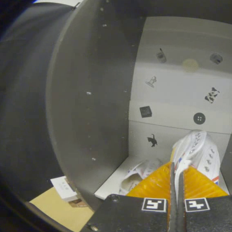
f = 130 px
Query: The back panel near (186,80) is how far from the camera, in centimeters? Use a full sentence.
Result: The back panel near (186,80) lies at roughly 35.3cm from the camera.
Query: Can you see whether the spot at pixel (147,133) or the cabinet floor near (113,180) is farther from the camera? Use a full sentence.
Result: Between the spot at pixel (147,133) and the cabinet floor near (113,180), the more distant from the lens is the spot at pixel (147,133).
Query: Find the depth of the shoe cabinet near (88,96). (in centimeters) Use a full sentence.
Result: The z-distance from the camera to the shoe cabinet near (88,96) is 26.6cm.
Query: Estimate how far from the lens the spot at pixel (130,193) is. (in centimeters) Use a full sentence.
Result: The spot at pixel (130,193) is at a depth of 9.3cm.
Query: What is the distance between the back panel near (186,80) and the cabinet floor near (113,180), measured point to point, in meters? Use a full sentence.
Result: Between the back panel near (186,80) and the cabinet floor near (113,180), the distance is 0.412m.
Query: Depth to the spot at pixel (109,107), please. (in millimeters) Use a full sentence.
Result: The camera sees the spot at pixel (109,107) at a depth of 343mm.
